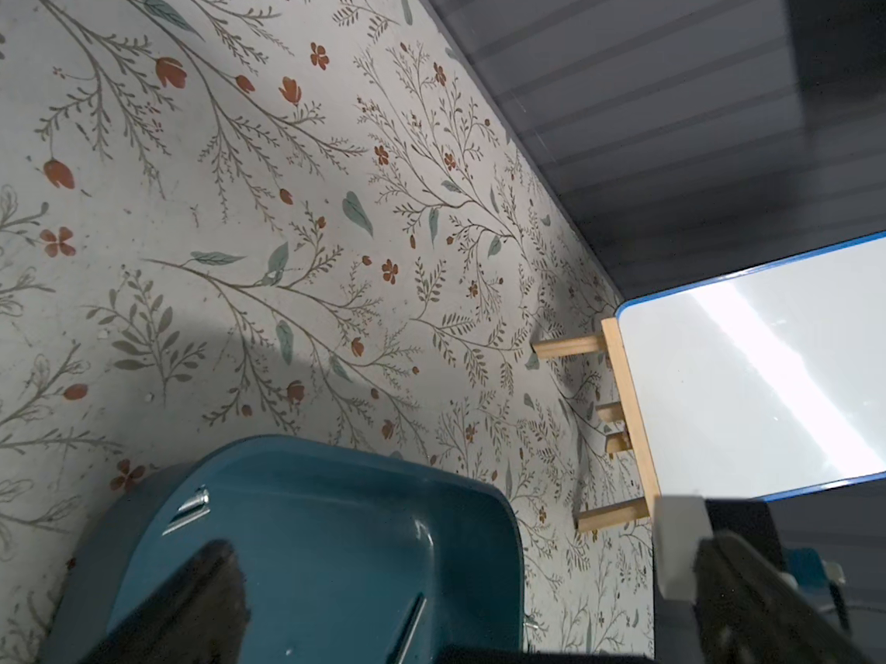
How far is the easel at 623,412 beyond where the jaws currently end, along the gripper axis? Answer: 314 mm
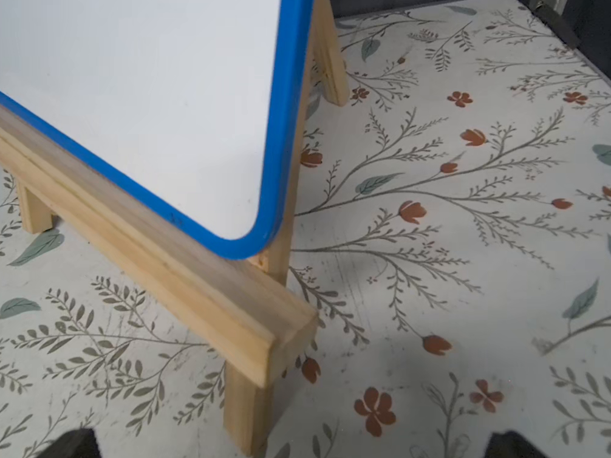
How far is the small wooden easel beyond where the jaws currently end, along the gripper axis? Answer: 19 mm
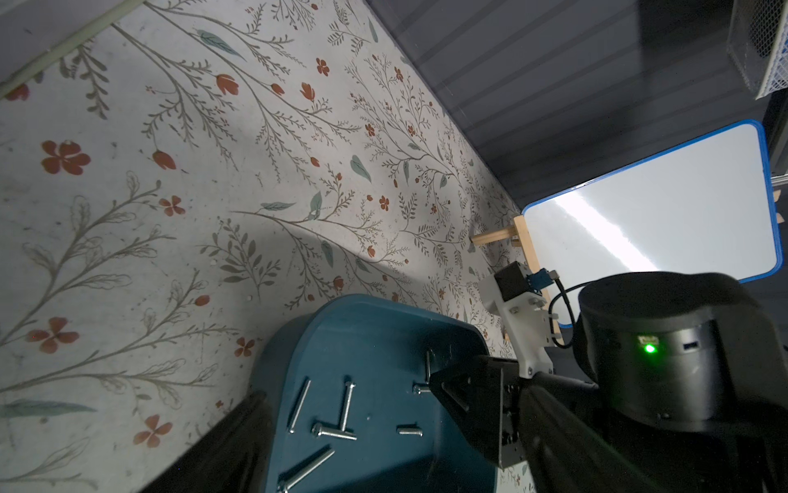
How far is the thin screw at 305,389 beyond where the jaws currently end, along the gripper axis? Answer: 71 mm
